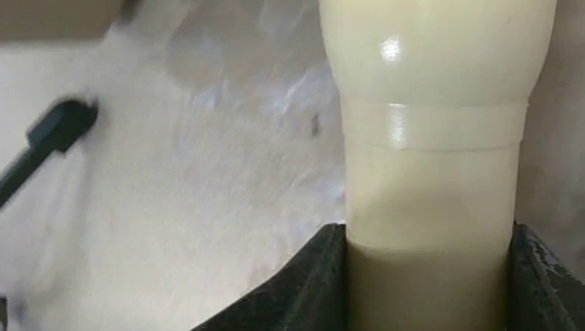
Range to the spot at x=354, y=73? Approximately 11.1 cm
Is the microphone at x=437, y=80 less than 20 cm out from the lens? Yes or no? Yes
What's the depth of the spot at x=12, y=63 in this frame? Approximately 28.8 cm
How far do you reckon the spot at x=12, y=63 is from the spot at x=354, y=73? Approximately 21.6 cm
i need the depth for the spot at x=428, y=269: Approximately 11.4 cm
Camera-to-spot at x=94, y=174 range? Approximately 26.2 cm
